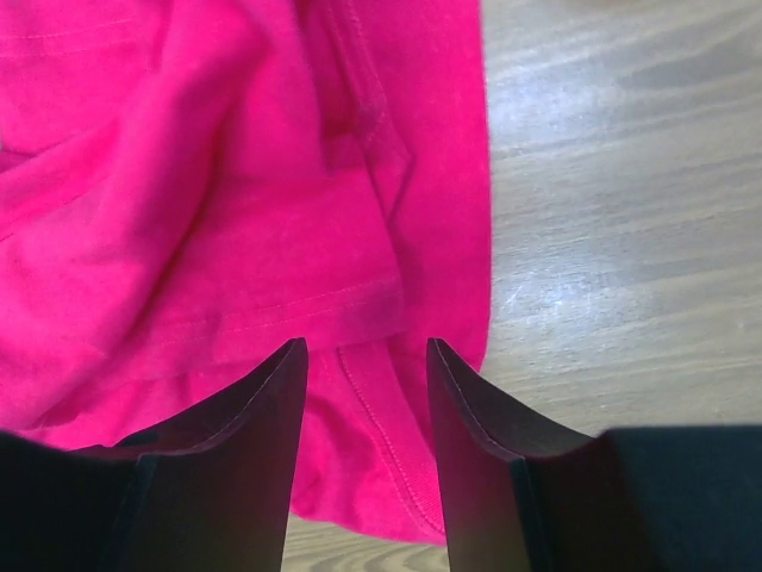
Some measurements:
Prompt: What is the Euclidean distance from the gripper fingertips to the red fabric seen at column 239, row 178? Roughly is fine. Tell me briefly.
Response: About 81 mm straight-line.

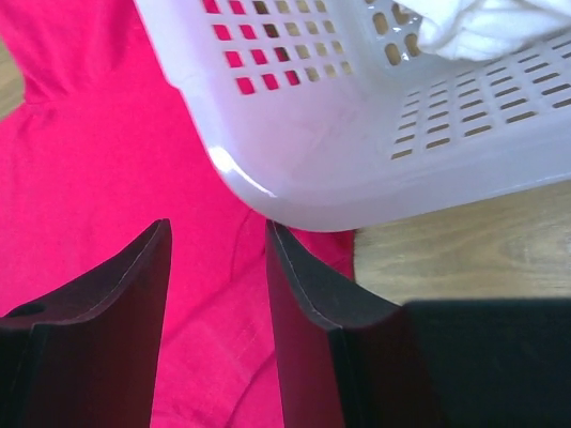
Prompt: What is the Euclidean distance from the gripper fingertips to the basket seen at column 339, row 128? Roughly is fine. Tell me briefly.
Response: About 61 mm straight-line.

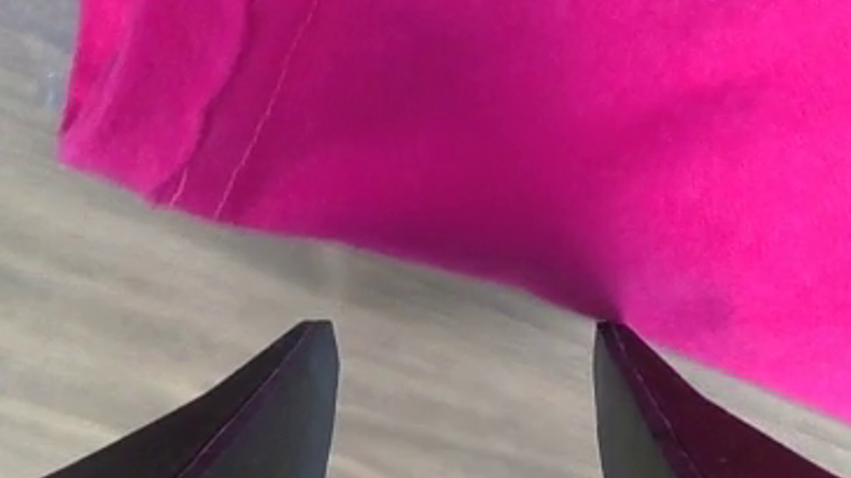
Prompt: What is the Euclidean distance from the gripper fingertips to the red fabric seen at column 765, row 10? Roughly is fine. Tell me briefly.
Response: About 70 mm straight-line.

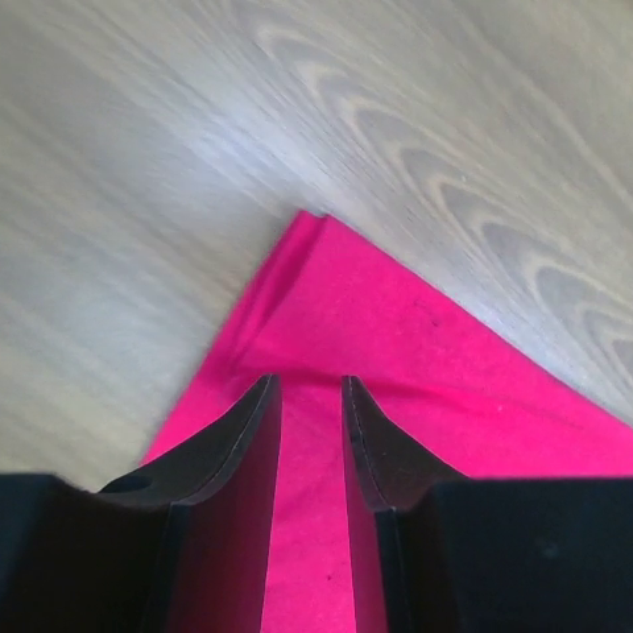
Prompt: What is the Euclidean distance from the gripper fingertips to the red cloth seen at column 330, row 309? Roughly is fine. Tell me briefly.
Response: About 91 mm straight-line.

